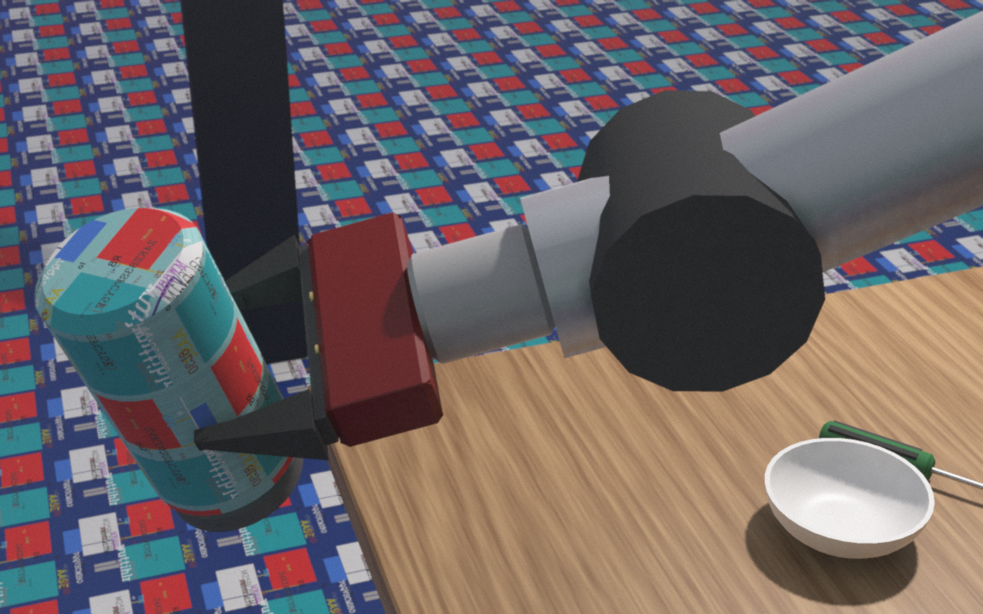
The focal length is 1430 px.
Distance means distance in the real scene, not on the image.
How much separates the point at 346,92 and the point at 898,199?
2.76 m

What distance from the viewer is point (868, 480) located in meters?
0.92

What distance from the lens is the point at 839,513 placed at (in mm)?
909

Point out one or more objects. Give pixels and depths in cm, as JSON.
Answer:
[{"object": "jar", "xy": [166, 360], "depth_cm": 59.6}]

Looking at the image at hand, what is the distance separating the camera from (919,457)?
3.062ft

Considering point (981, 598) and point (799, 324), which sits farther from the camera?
point (981, 598)

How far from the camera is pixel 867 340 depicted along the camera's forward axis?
1.09 meters

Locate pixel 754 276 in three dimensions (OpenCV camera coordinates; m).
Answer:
(0.109, -0.013, 0.593)

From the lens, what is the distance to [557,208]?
0.62 metres

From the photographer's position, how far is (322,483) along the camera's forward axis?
2.06 m

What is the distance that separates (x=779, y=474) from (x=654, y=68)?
259.0 cm

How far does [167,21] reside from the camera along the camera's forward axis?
11.952 feet

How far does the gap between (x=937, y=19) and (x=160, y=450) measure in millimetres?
3434

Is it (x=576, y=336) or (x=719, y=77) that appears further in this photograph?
(x=719, y=77)

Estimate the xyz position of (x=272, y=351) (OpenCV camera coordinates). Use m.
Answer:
(-0.353, 0.071, 2.308)

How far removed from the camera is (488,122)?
3.13 meters

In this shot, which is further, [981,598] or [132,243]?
[981,598]

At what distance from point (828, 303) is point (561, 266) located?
1.889 feet
